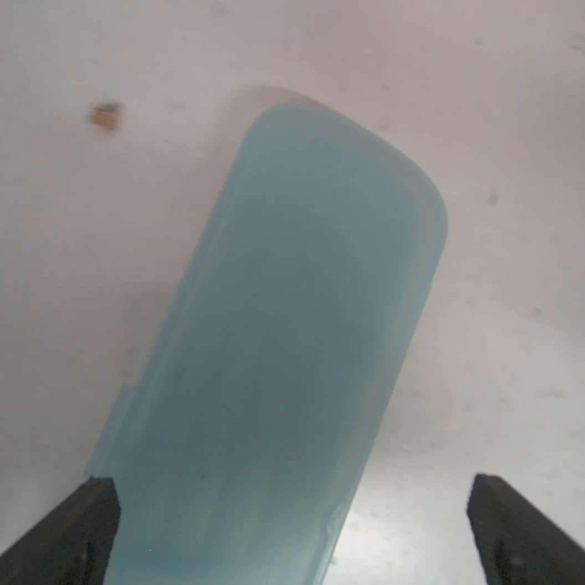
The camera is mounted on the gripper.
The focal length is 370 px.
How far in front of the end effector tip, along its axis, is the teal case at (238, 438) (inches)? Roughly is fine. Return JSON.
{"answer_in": 1}
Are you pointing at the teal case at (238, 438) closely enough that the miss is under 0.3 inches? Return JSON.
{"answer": false}
